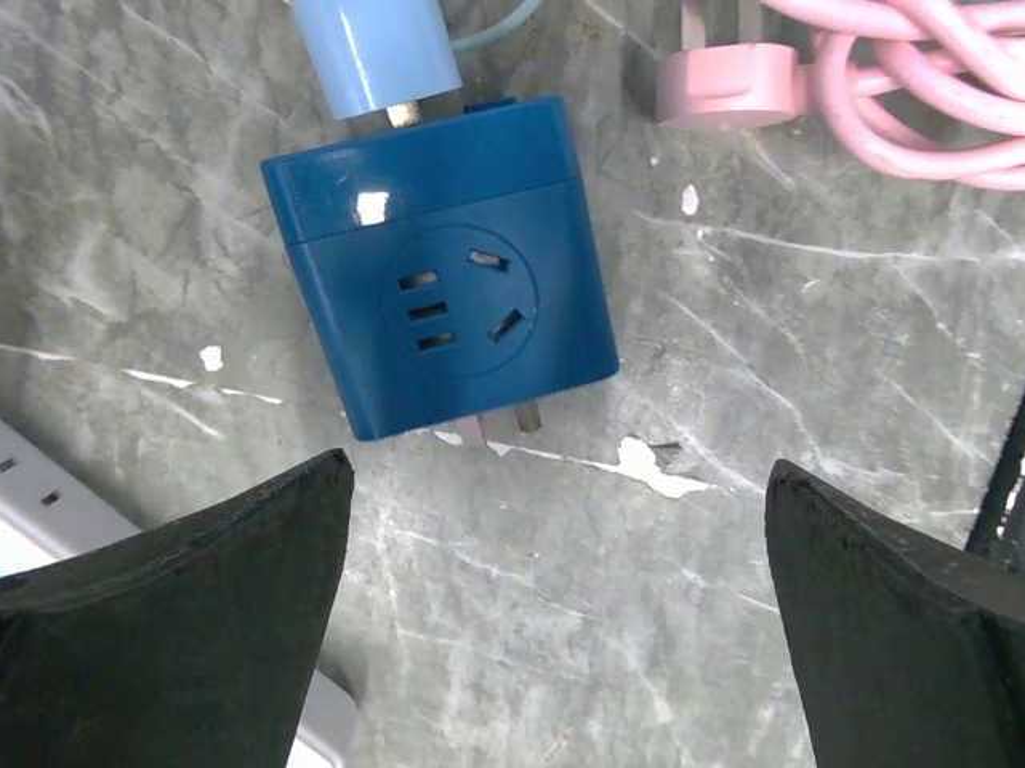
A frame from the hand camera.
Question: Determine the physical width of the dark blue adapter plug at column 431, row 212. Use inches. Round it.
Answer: 2 inches.

